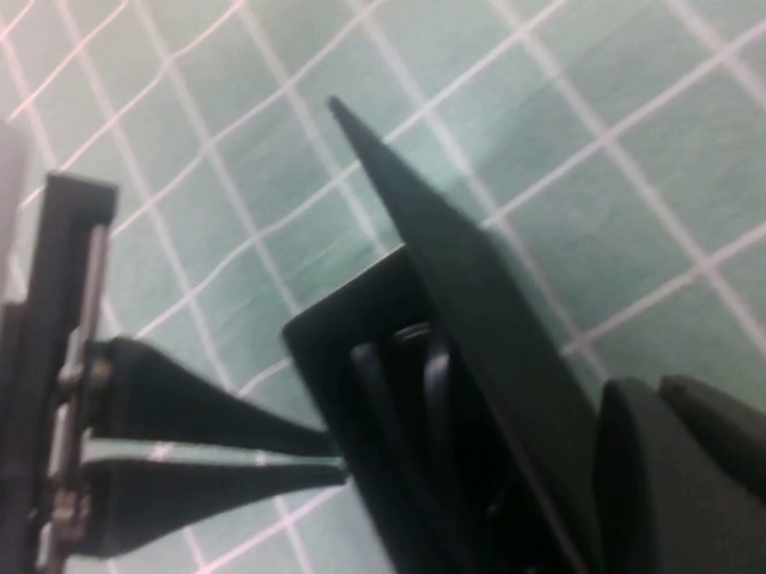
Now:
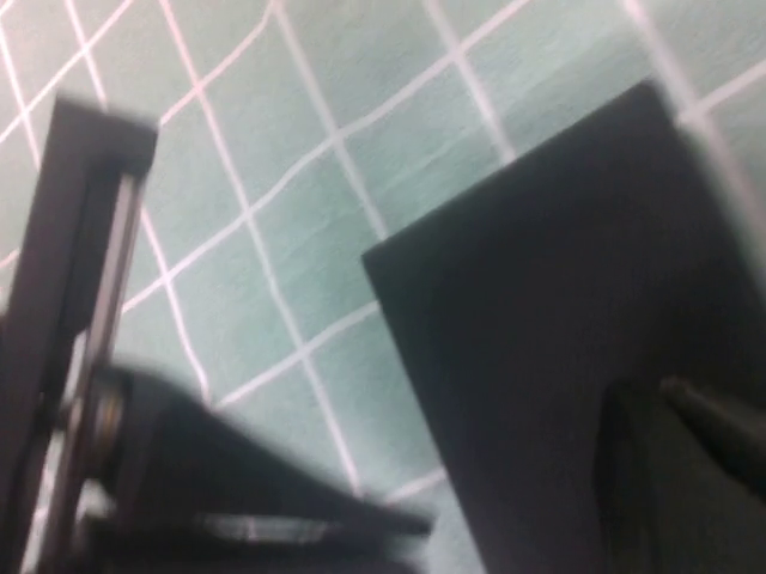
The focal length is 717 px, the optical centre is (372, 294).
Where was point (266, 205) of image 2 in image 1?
[204, 288]
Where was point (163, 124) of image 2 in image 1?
[120, 231]
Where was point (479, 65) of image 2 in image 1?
[355, 186]
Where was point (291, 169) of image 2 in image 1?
[222, 261]
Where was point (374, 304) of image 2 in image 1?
[286, 359]
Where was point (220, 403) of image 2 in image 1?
[168, 446]
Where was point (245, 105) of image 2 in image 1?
[187, 216]
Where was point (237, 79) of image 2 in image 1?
[180, 197]
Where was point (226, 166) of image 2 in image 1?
[172, 261]
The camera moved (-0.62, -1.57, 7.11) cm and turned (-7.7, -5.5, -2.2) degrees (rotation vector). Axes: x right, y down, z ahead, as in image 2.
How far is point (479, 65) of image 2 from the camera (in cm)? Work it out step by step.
Match in image 1: (355, 186)
Lens distortion: small
Corrected for the turn = (355, 186) rotated by (7.7, 5.5, 2.2) degrees = (431, 85)
Shift in x = 431 − 479 = -48 px
Pixels from centre = 431 − 372 = 59 px
Depth = (focal length × move right − pixels from centre × move ahead) / shift = (717 × (-0.62) − 59 × 7.11) / (-48) = (-444.54 − 419.49) / (-48) = -864.03 / (-48) = 18.0 cm
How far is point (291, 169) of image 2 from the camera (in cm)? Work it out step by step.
Match in image 1: (222, 261)
Lens distortion: small
Corrected for the turn = (222, 261) rotated by (7.7, 5.5, 2.2) degrees = (294, 160)
Shift in y = 160 − 169 = -9 px, too small to triangulate
Depth ≈ 21.4 cm
